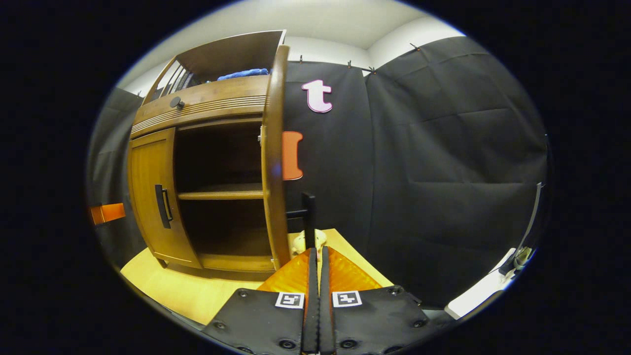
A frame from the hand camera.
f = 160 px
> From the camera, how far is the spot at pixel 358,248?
109.1 cm
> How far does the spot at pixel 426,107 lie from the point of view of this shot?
60.4 cm
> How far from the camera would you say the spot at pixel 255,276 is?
48.0 cm
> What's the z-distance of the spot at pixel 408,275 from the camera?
70.6 cm
